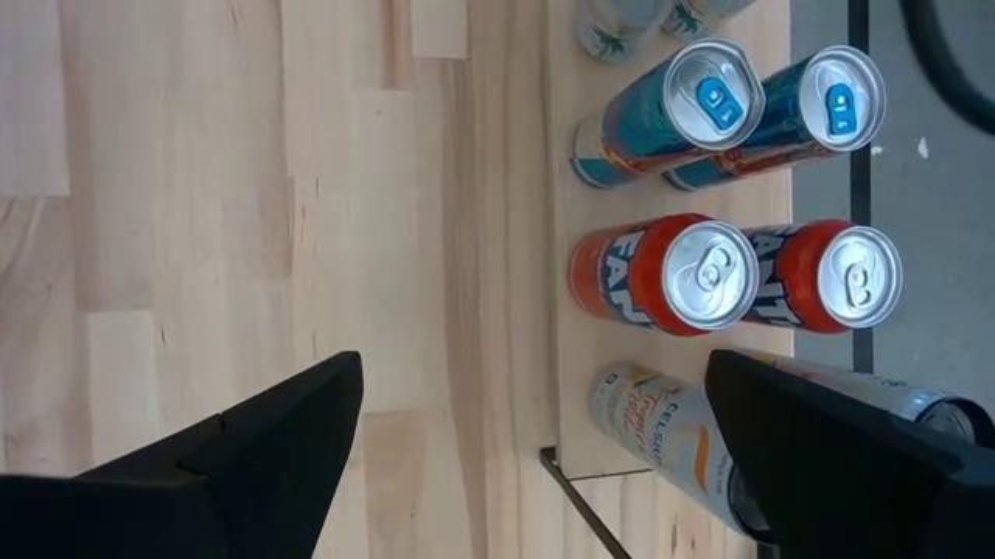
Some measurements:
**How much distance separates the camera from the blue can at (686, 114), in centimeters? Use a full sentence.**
From the viewpoint of this photo, the blue can at (686, 114) is 23.3cm away.

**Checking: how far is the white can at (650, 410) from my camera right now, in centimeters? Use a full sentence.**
Measured from the camera, the white can at (650, 410) is 28.9cm away.

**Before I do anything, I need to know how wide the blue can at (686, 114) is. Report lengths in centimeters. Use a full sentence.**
A grasp on the blue can at (686, 114) requires a jaw opening of about 4.7cm.

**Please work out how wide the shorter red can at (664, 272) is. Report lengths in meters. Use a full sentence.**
To grasp the shorter red can at (664, 272), the gripper must open about 0.058m.

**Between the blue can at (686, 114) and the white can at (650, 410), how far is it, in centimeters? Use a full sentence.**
A string stretched from the white can at (650, 410) to the blue can at (686, 114) would measure 16.2cm.

